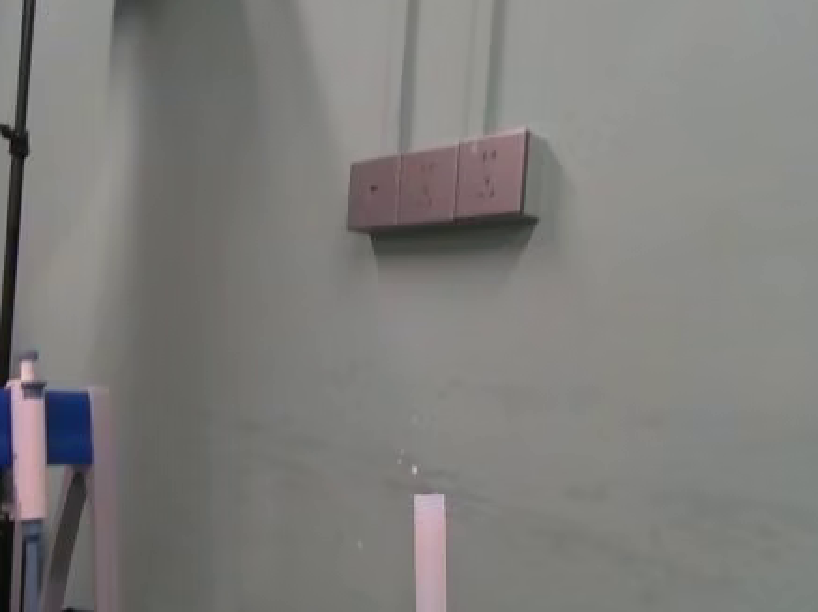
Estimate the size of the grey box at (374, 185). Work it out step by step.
Real span: about 8.7 cm
Edges: (374, 160), (374, 229)
Apparent span = 229 - 160 = 69 px
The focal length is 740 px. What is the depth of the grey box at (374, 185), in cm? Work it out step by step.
Distance = focal length * real span / apparent span = 740 * 8.7 / 69 = 93.3 cm
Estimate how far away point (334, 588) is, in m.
1.001
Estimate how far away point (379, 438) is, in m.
0.949
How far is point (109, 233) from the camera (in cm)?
148.8
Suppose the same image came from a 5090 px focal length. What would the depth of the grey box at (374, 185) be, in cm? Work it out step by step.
Distance = focal length * real span / apparent span = 5090 * 8.7 / 69 = 641.8 cm
